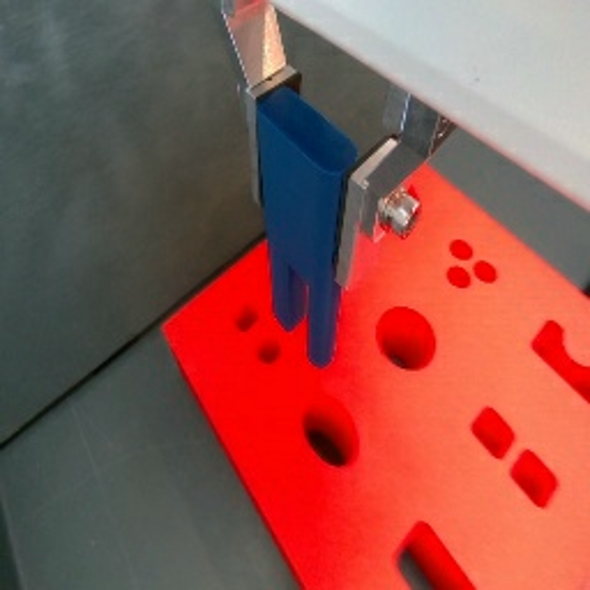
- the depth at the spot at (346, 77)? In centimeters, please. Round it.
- Roughly 36 cm
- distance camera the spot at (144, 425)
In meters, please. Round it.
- Roughly 0.26 m
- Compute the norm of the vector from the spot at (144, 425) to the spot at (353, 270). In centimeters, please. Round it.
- Roughly 20 cm
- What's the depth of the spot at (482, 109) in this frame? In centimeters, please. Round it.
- Roughly 7 cm
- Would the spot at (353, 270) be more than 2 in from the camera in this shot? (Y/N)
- Y
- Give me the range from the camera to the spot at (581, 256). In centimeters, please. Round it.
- Roughly 32 cm
